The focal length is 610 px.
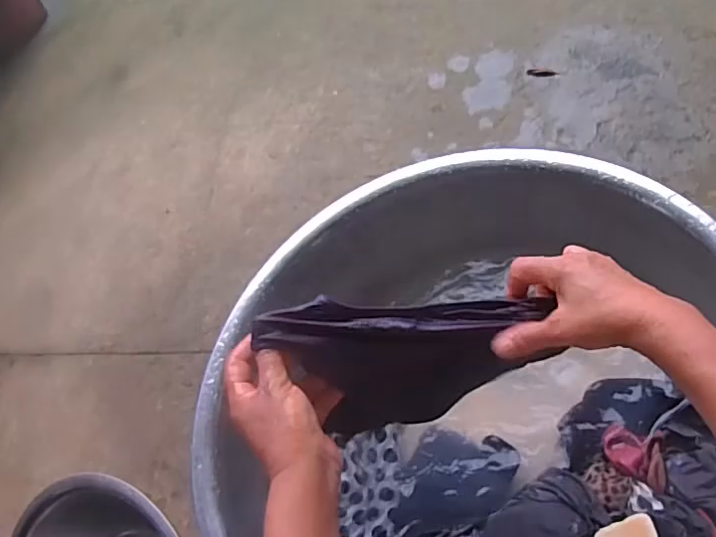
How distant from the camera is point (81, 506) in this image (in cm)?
80.8

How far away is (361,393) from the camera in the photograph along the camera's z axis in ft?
1.744

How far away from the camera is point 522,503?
627 mm

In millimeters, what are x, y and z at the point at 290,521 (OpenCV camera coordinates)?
(-49, 164, 378)

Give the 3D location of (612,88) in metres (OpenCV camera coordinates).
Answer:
(0.428, -0.322, 0.968)

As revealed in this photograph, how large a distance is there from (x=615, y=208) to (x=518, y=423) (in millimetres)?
280

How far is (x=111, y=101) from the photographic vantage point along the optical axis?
1484mm

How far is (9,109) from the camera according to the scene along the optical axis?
1.788 metres

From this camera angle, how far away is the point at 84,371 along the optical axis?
105.1 centimetres

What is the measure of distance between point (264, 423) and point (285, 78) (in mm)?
946

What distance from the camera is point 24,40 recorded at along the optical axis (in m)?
1.972

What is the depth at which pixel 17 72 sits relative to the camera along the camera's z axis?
1934 mm

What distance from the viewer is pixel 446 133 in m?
1.023

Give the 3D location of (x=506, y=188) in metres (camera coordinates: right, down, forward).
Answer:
(0.171, -0.095, 0.699)
